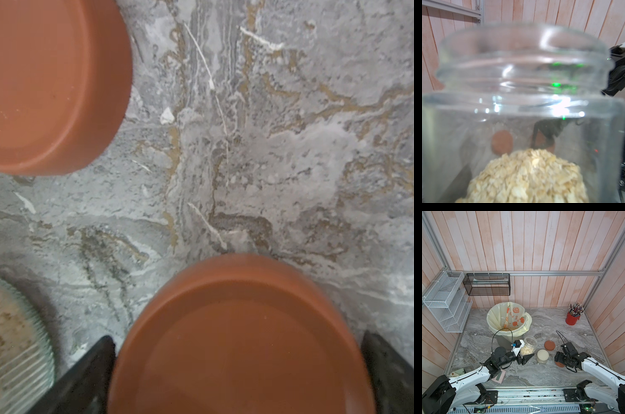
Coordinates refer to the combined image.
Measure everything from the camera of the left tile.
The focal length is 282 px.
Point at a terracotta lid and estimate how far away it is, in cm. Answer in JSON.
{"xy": [240, 371], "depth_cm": 8.0}
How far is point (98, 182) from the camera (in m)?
0.125
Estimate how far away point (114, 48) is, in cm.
10.7
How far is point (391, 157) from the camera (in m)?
0.099
